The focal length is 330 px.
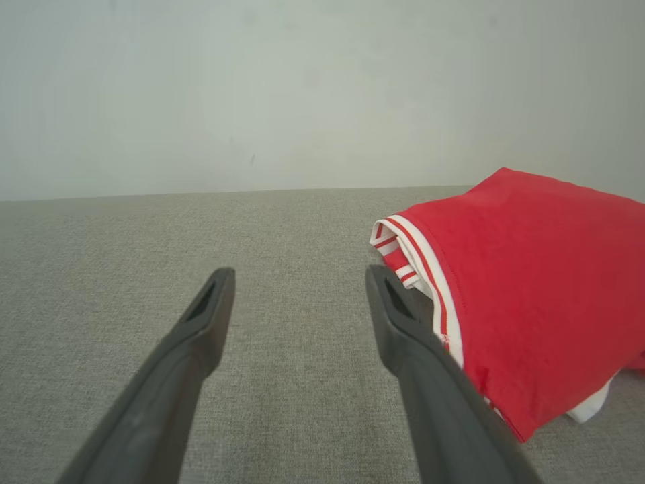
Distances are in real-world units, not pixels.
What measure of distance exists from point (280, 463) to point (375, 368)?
0.233 ft

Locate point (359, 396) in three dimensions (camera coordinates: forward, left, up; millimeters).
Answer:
(171, -19, -83)

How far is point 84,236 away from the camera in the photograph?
0.972 feet

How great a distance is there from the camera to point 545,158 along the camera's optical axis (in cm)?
56.1

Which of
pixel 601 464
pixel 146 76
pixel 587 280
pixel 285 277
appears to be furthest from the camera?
pixel 146 76

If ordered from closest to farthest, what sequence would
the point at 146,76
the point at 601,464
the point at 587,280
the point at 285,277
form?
the point at 601,464, the point at 587,280, the point at 285,277, the point at 146,76

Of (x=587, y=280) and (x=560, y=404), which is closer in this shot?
(x=560, y=404)

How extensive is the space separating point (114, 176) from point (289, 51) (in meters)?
0.36

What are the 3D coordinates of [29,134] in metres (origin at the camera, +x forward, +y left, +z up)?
(0.540, 0.493, 0.182)

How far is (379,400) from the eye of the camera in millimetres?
170

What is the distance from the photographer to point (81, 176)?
576 mm

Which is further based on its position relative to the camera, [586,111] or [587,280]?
[586,111]

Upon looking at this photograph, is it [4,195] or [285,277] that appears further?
[4,195]

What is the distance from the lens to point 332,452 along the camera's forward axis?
0.15 m

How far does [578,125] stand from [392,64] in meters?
0.31

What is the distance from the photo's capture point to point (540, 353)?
0.548ft

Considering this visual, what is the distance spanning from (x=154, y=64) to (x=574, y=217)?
22.08 inches

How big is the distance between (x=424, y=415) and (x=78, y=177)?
0.70 meters

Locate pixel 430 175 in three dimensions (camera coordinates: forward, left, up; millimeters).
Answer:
(578, -182, 112)

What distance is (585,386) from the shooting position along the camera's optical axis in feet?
0.52

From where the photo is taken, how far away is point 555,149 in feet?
1.82

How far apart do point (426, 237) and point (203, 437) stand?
17.2cm

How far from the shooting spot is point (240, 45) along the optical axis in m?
0.49
